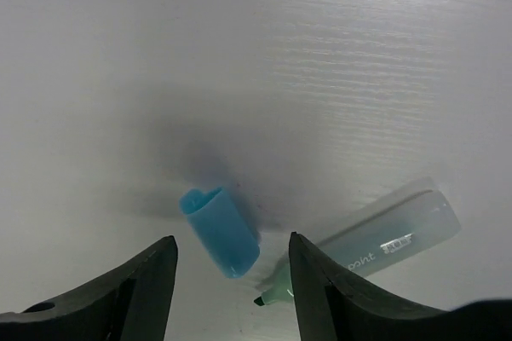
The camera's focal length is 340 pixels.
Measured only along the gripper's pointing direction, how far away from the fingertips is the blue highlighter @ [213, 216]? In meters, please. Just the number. 0.010
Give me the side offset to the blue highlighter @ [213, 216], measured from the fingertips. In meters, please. left 0.009
